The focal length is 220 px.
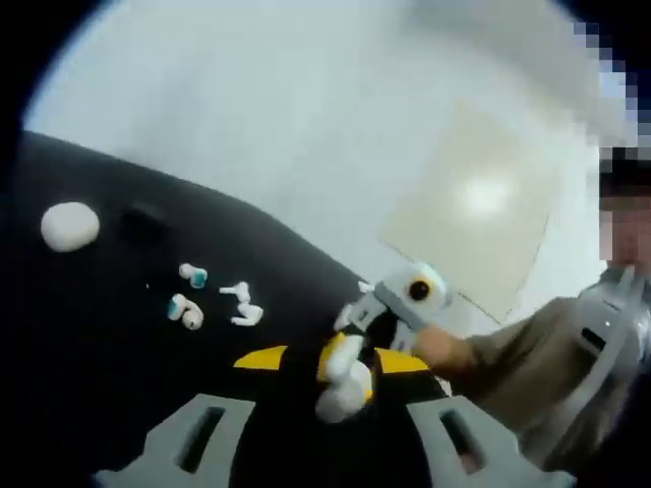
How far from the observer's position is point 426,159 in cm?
69.6

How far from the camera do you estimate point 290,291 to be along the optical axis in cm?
28.9

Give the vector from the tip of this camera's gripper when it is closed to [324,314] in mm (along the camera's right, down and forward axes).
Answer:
(-6, 35, 156)

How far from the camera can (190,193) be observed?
415mm

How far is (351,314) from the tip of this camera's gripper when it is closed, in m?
0.083

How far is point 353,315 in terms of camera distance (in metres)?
0.203

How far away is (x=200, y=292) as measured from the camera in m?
0.161

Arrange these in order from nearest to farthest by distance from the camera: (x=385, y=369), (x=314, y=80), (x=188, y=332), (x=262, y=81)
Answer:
(x=385, y=369) → (x=188, y=332) → (x=262, y=81) → (x=314, y=80)

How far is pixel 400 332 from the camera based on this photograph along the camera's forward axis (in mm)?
217

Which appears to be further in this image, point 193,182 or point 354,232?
point 354,232

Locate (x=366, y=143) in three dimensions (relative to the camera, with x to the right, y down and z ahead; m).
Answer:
(0.136, -0.416, 0.754)

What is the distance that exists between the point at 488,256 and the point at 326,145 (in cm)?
76.5

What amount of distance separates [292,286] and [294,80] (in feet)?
2.331

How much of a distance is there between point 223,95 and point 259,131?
0.220 metres

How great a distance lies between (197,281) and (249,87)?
62.1 centimetres

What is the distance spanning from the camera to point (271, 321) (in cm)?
19.2

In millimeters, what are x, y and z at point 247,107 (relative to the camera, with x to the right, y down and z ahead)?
(-262, -450, 527)

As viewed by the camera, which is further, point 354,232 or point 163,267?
point 354,232

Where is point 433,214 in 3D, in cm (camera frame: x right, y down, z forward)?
(36.3, -13.2, 69.7)

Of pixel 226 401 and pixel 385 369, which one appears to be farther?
pixel 385 369

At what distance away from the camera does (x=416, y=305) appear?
0.710 ft

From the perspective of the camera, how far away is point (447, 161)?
675 mm

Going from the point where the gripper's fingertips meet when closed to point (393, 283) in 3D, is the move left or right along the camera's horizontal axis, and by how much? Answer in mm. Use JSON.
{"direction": "right", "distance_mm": 70}

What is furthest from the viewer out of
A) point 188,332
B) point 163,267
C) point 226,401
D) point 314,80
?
point 314,80

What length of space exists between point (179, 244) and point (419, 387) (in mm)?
256

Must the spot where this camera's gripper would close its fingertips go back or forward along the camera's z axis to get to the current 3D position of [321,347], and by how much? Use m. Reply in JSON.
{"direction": "forward", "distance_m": 0.076}

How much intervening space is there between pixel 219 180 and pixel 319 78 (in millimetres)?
556
